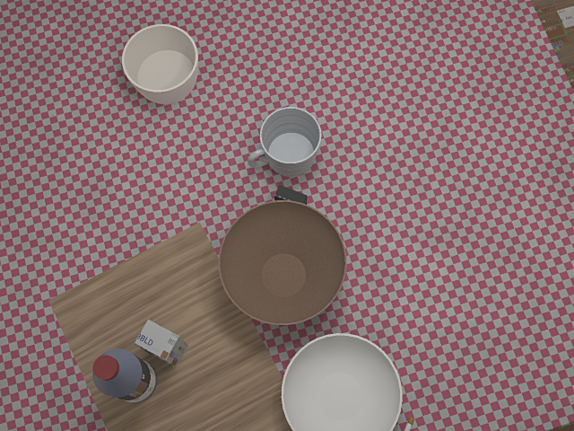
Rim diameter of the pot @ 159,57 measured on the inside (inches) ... 4.5 in
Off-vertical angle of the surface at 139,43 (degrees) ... 7 deg
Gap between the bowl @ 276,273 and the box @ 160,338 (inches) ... 3.4 in
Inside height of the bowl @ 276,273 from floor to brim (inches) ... 3.5 in
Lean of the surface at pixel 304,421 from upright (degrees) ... 45 deg
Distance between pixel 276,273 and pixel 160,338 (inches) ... 8.3 in
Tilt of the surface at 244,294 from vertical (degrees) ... 34 deg
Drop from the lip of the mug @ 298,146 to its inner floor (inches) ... 2.9 in
